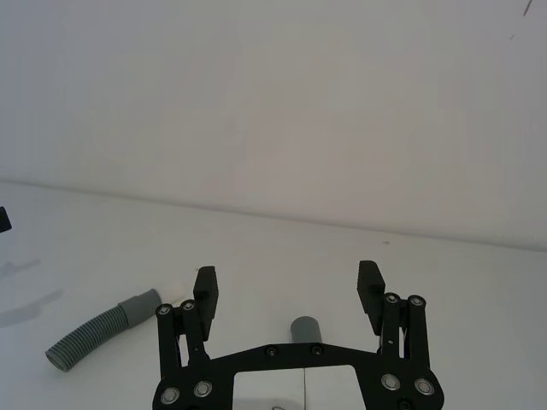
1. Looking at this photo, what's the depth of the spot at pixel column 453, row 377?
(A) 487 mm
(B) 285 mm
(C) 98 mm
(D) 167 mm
(B) 285 mm
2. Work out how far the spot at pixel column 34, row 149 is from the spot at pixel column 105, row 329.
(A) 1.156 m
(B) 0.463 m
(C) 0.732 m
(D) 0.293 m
(B) 0.463 m
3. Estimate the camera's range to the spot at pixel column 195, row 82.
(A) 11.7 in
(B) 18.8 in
(B) 18.8 in
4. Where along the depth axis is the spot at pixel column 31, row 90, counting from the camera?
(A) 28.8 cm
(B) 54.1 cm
(B) 54.1 cm
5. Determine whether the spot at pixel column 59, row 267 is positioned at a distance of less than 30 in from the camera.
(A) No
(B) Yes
(B) Yes
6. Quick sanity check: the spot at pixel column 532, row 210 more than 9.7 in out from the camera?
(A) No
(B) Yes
(B) Yes
